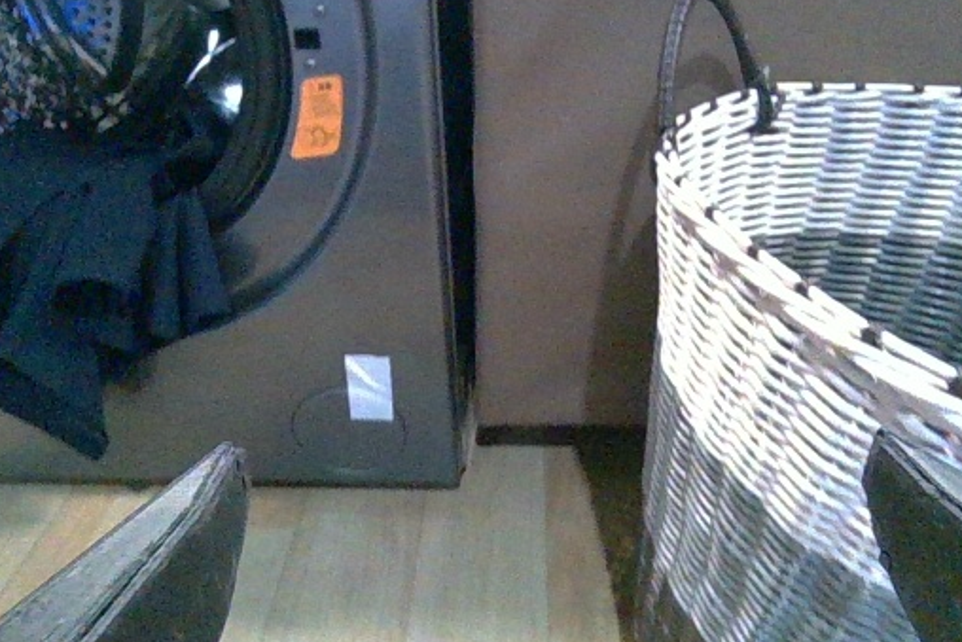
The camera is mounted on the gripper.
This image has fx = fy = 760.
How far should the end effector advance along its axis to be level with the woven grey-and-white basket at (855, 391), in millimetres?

Around 150 mm to go.

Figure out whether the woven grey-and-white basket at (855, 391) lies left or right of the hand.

My answer: right.

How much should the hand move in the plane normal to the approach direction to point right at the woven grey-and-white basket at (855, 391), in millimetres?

Move the gripper 134 mm right and 106 mm down.

